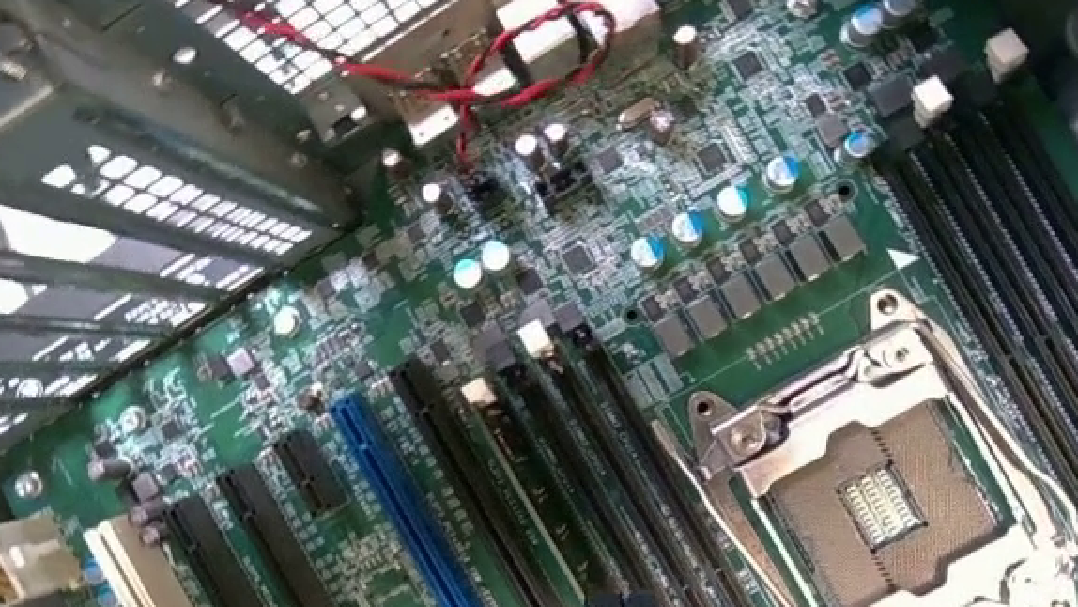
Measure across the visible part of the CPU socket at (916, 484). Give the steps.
Physical span ≈ 7.4 cm
Opposite edges: (772, 581), (1003, 427)
Span in pixels = √((1003 - 772)² + (581 - 427)²) = 278 px
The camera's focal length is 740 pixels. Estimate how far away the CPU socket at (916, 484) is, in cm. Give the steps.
Depth = focal length × physical span / span in pixels = 740 × 7.4 / 278 = 19.7 cm
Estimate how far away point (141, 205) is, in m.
0.145
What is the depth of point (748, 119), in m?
0.201
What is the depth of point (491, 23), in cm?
18.5
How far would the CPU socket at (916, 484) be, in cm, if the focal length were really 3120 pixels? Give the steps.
Depth = focal length × physical span / span in pixels = 3120 × 7.4 / 278 = 83.1 cm
